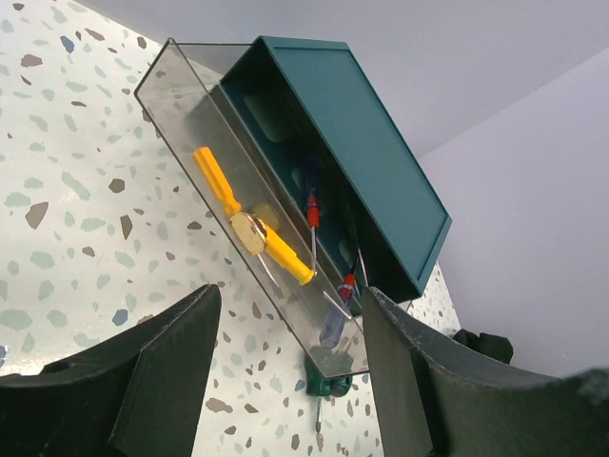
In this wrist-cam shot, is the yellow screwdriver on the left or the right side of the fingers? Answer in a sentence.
Relative to my fingers, the yellow screwdriver is on my left.
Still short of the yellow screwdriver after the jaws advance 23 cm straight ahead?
Nope
